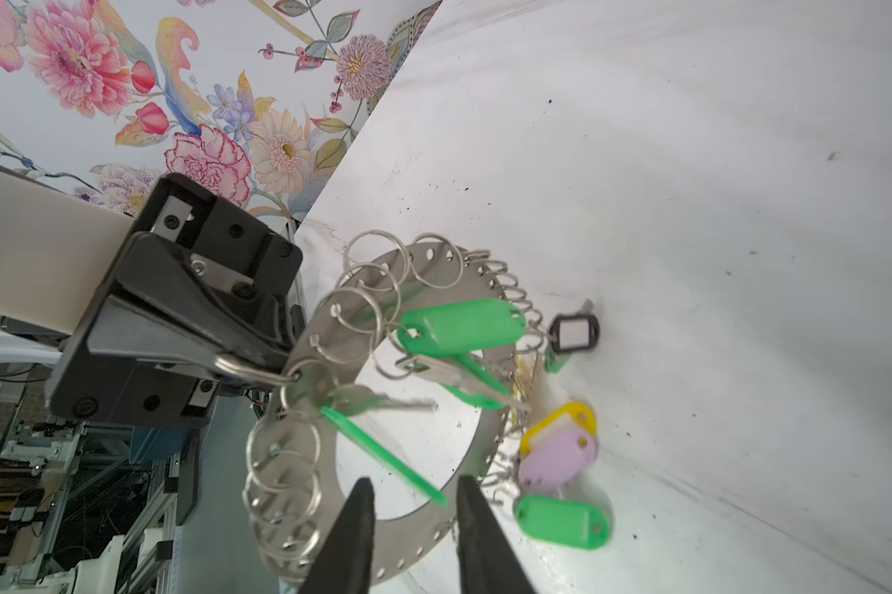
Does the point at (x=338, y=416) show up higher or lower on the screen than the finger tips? higher
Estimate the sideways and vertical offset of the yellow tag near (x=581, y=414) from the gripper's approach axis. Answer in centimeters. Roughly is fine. 10 centimeters to the right / 6 centimeters down
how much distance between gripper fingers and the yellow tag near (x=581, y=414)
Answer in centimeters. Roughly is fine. 15 centimeters
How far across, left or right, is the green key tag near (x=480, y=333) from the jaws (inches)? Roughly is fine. 1 inch right
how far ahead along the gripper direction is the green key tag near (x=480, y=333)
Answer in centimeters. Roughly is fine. 5 centimeters
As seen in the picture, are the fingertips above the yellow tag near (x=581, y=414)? no
